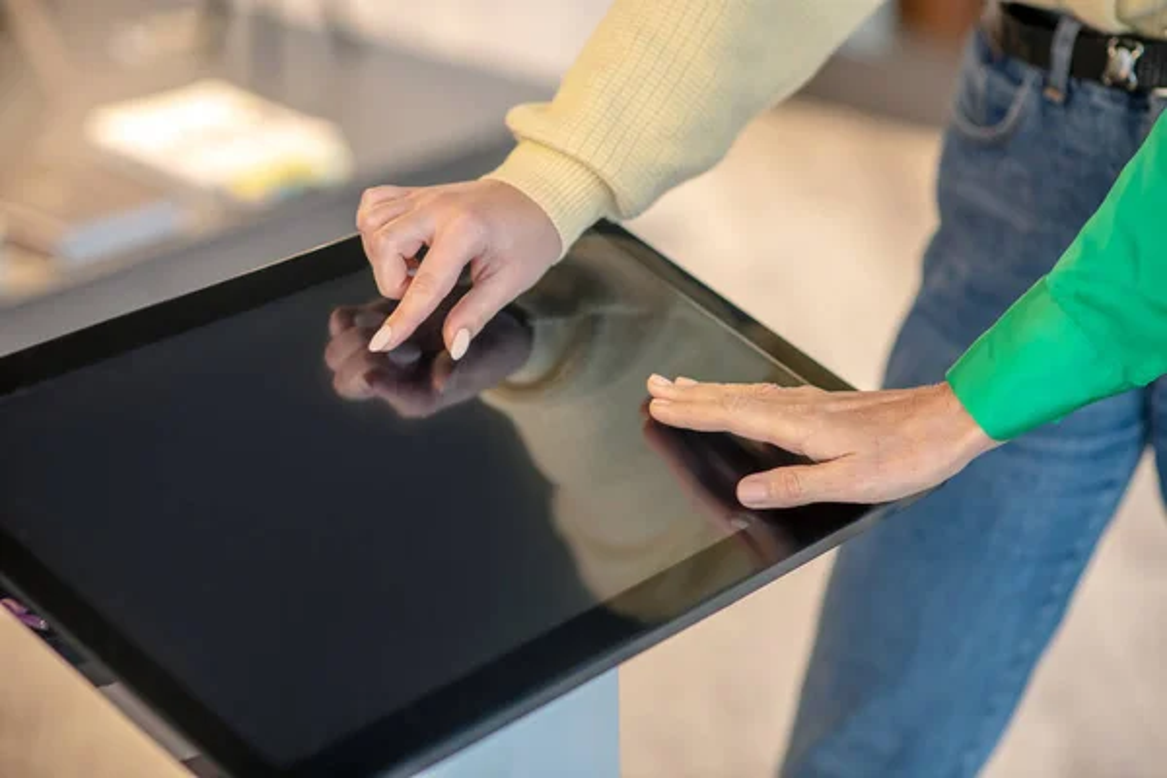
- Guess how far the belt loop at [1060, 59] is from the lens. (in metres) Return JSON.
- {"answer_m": 1.41}
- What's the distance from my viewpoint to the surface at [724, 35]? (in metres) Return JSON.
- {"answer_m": 1.32}
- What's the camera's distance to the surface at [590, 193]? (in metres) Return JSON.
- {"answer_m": 1.31}
